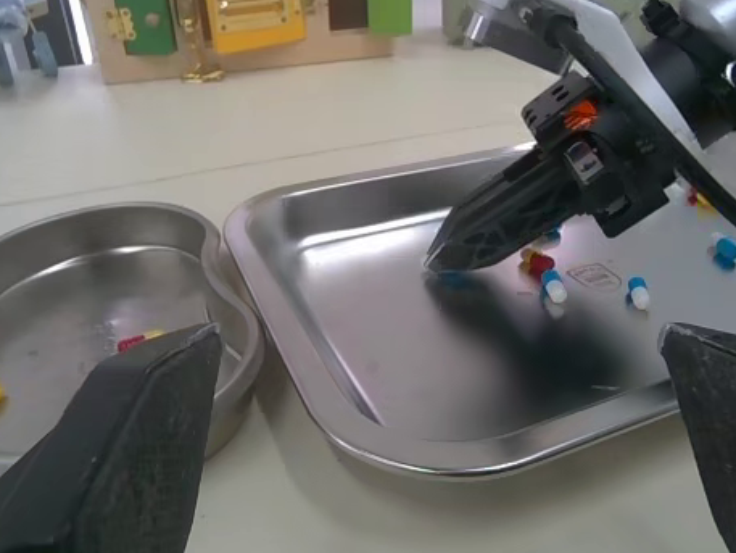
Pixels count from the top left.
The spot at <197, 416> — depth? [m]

Around 0.090 m

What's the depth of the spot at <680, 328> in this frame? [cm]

Around 9.8 cm

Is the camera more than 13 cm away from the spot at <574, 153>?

Yes

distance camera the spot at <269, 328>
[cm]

Around 21.8 cm

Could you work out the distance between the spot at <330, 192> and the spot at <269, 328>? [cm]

Around 11.7 cm

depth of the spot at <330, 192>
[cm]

Around 31.8 cm

